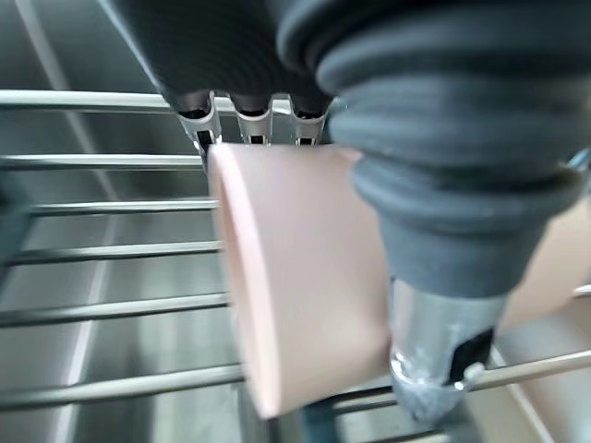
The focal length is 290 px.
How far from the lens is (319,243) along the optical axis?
7.8 cm

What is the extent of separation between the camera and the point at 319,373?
0.08 metres

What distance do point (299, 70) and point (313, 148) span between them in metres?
0.04

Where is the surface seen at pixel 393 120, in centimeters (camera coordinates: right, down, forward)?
(1.5, -1.9, 4.6)

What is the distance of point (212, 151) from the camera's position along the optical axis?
0.10 m

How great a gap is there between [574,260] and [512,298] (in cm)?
2.7

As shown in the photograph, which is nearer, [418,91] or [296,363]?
[418,91]

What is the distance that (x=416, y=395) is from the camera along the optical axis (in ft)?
0.26

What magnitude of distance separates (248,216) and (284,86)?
3.9 cm

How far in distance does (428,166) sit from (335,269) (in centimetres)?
3.9

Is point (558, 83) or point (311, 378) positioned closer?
point (558, 83)

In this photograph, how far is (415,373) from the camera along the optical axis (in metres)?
0.07

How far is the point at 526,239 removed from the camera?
5.0 centimetres

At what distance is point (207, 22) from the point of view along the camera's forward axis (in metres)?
0.06

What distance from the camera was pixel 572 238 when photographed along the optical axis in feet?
0.32

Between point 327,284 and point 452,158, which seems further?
point 327,284

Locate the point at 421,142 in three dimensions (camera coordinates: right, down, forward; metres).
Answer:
(0.018, -0.015, 0.043)
